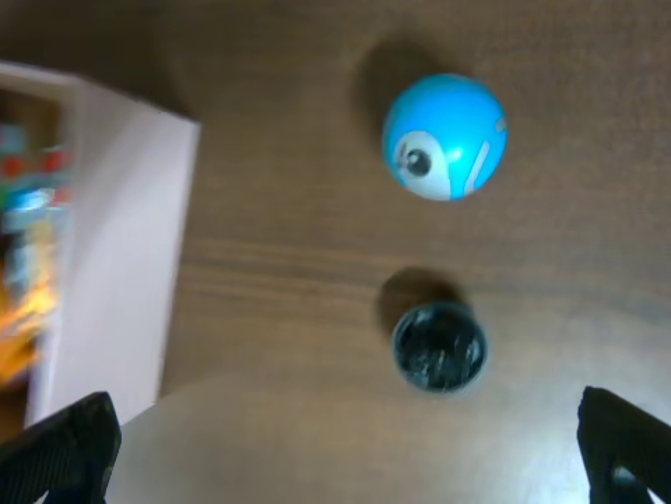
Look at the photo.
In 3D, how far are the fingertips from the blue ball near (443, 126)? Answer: Measured from the fingertips, the blue ball near (443, 126) is 150mm away.
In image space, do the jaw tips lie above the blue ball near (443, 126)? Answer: No.
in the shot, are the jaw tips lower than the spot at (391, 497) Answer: No.
